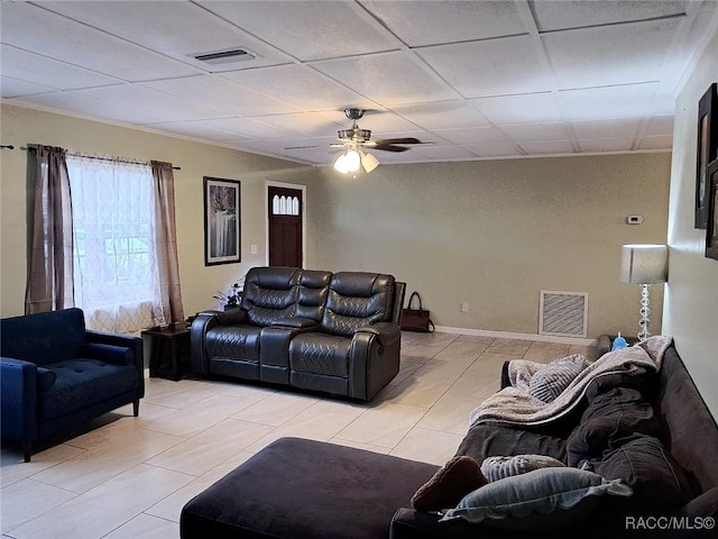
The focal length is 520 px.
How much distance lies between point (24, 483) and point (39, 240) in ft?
6.13

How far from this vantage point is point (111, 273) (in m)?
4.75

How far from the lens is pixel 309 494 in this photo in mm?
2088

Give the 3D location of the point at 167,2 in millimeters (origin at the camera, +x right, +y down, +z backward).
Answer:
(-773, -1077, -2104)

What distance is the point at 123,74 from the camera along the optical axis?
316 centimetres

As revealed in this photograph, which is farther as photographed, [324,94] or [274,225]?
[274,225]

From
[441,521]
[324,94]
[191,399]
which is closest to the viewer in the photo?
[441,521]

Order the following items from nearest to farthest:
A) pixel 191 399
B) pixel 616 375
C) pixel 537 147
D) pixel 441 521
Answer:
pixel 441 521 < pixel 616 375 < pixel 191 399 < pixel 537 147

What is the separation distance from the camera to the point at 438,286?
294 inches

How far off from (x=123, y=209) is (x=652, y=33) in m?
4.31

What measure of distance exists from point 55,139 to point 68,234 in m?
0.77

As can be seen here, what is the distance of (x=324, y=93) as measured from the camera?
355cm

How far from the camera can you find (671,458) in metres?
1.77

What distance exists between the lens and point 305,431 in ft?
12.6

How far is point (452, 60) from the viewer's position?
280cm

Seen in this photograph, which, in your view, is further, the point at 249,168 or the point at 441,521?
the point at 249,168

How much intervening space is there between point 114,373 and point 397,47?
3.03 meters

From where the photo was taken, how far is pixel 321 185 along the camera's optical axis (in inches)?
319

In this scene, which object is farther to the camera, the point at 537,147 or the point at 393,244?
the point at 393,244

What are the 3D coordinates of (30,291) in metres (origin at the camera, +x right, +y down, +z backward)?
(-2.55, 0.17, -4.05)

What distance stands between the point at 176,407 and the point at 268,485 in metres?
2.45

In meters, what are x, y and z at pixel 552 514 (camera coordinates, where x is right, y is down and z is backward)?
(0.55, 0.69, -1.47)

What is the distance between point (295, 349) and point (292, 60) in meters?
2.59
